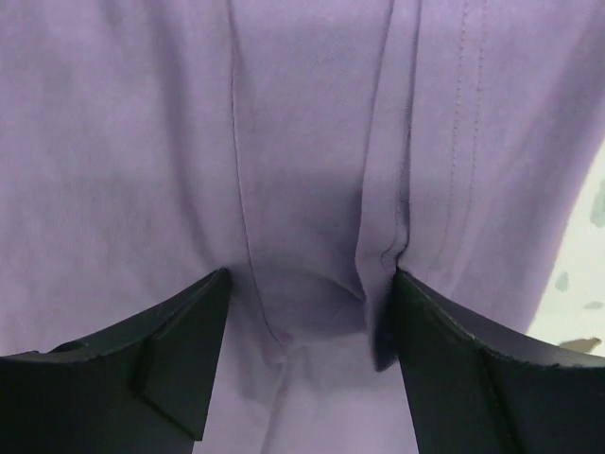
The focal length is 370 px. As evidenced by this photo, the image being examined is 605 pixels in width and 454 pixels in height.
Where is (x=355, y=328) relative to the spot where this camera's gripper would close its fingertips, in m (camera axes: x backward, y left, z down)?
(-0.003, -0.020, 0.021)

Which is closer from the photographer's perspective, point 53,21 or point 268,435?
point 53,21

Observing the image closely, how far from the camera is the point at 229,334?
15.5 centimetres

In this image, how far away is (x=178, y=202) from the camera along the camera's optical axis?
0.134 meters

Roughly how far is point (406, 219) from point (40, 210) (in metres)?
0.133

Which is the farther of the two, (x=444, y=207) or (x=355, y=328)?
(x=355, y=328)

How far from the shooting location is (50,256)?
0.141 m

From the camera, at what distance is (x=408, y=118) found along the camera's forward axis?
0.123 metres

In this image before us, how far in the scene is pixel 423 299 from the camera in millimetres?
107

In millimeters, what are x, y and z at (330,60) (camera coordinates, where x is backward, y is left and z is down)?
(-119, -7, -56)

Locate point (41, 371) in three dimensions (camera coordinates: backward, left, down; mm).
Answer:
(-47, 34, 18)

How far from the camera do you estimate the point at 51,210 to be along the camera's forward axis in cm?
13.4

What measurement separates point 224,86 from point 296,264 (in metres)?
0.067

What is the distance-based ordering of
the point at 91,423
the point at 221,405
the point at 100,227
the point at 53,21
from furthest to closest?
the point at 221,405 > the point at 100,227 > the point at 53,21 > the point at 91,423

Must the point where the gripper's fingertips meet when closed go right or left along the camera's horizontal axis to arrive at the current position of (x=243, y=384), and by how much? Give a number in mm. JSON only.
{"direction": "left", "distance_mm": 28}

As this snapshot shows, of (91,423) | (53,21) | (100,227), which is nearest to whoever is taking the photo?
(91,423)

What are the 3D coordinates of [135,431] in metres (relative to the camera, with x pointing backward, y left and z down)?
(-0.073, 0.035, 0.039)

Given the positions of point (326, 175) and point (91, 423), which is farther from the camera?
point (326, 175)

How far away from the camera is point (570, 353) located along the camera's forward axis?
69mm

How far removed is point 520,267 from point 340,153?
0.087 metres

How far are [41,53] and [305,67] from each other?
85 mm

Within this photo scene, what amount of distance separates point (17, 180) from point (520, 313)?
0.660 feet

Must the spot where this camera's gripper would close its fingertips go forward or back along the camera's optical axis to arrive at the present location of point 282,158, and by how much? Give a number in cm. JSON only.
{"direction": "back", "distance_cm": 2.1}

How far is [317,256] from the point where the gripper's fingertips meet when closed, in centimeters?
1.4

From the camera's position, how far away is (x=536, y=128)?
12.8 centimetres

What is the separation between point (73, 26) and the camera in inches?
4.55

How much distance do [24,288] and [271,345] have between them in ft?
0.330
